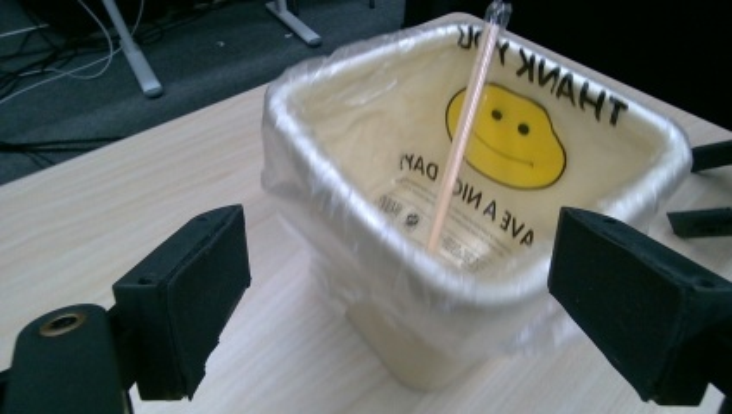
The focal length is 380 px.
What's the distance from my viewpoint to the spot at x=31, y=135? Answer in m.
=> Around 1.34 m
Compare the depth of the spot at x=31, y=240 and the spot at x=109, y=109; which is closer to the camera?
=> The spot at x=31, y=240
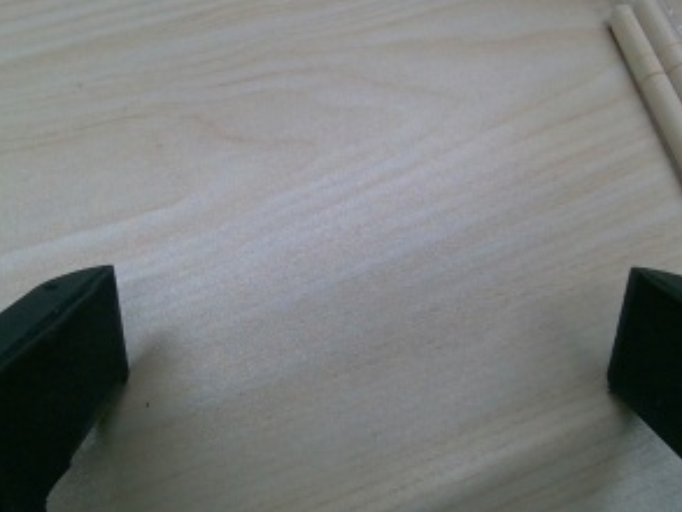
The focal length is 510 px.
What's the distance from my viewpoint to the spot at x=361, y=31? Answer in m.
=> Around 0.14 m
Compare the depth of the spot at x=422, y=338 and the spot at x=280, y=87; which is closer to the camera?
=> The spot at x=422, y=338
